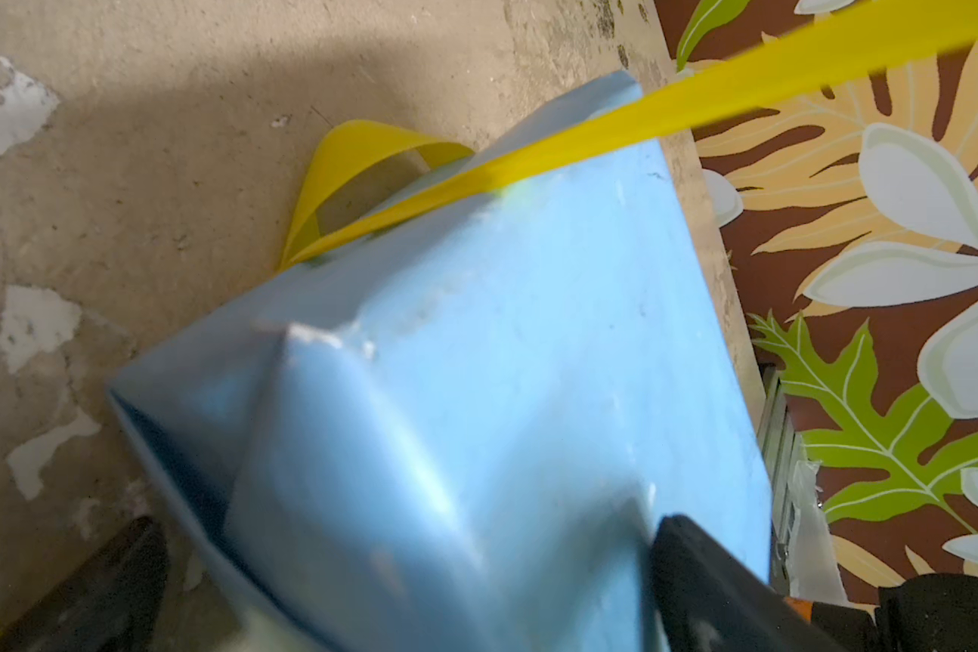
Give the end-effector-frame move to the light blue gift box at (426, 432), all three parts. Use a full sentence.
To land the fingertips on the light blue gift box, translate the gripper 0.0 inches right, 1.6 inches up and 0.6 inches back.

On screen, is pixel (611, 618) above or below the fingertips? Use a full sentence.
Pixel (611, 618) appears below the fingertips in the 2D image.

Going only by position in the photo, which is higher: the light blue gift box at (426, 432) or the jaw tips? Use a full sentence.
In the photo, the light blue gift box at (426, 432) appears higher than the jaw tips.

